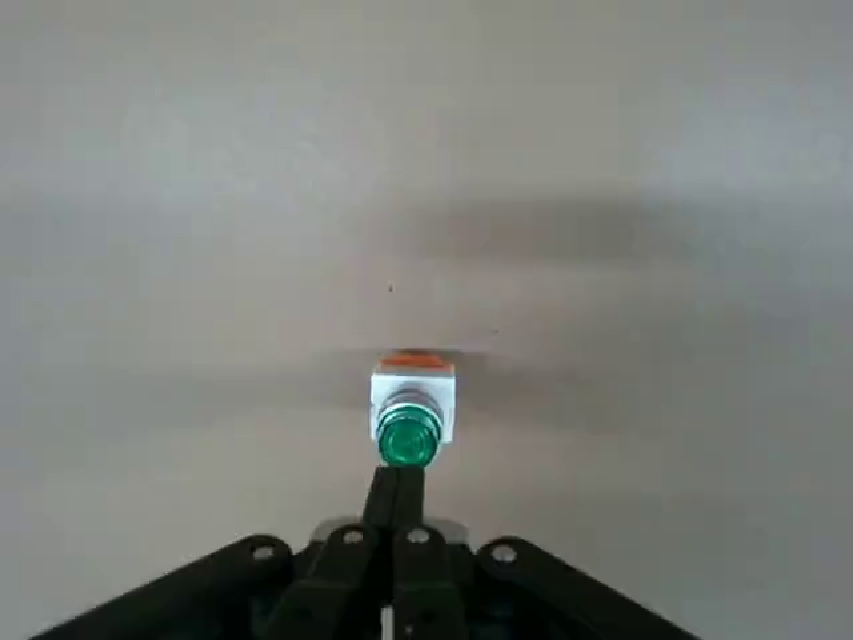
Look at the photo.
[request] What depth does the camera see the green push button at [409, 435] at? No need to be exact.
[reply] Maybe 0.20 m.
